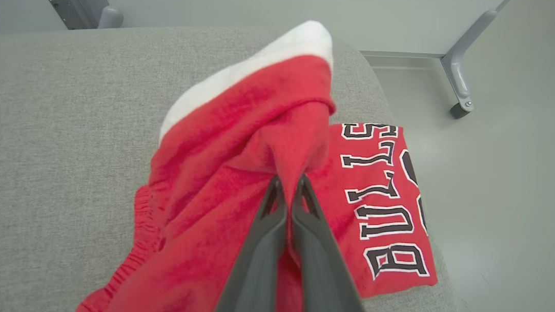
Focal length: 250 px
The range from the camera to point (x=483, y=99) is 29.0 inches.
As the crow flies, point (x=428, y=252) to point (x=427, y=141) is 20.6 inches.
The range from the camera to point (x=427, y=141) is 25.3 inches.
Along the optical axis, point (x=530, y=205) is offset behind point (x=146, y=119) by 14.3 inches.
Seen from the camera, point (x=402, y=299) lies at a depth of 7.7 inches.
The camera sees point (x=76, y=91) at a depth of 9.1 inches.
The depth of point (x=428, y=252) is 8.0 inches.
